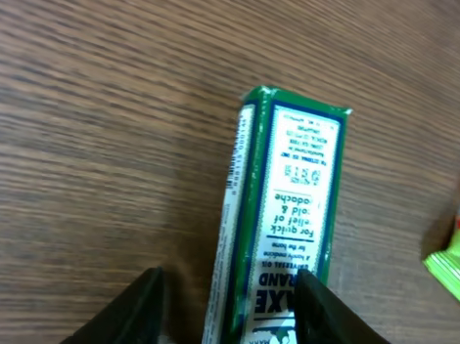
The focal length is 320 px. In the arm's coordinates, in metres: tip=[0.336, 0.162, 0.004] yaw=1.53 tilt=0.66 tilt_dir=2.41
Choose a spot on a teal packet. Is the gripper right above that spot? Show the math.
Teal packet: pixel (276, 228)
Where the gripper would land: (226, 283)
Gap right in the picture ≈ 0.009 m
Gap up in the picture ≈ 0.017 m
Picture right, in the arm's axes = (cos(yaw), sin(yaw)) = (cos(1.53), sin(1.53)) = (0.041, 0.999)
Picture up, in the arm's axes = (-sin(yaw), cos(yaw)) = (-0.999, 0.041)
Move = gap right × picture right + gap up × picture up = 0.009 × (0.041, 0.999) + 0.017 × (-0.999, 0.041) = (-0.017, 0.010) m
Goal = tip + move = (0.336, 0.162) + (-0.017, 0.010) = (0.319, 0.172) m
Length of the move = √((-0.017)² + 0.010²) = 0.01972 m
Lined up (within 0.02 m)? 0.01972 < 0.02, so yes
